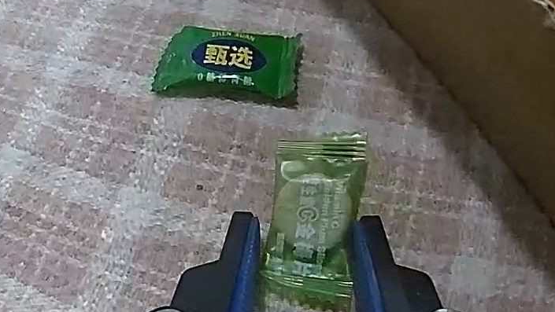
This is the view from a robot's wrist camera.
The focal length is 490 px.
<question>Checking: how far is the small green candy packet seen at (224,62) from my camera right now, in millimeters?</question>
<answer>149 mm</answer>
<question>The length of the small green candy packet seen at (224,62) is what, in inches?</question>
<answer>1.7 in</answer>
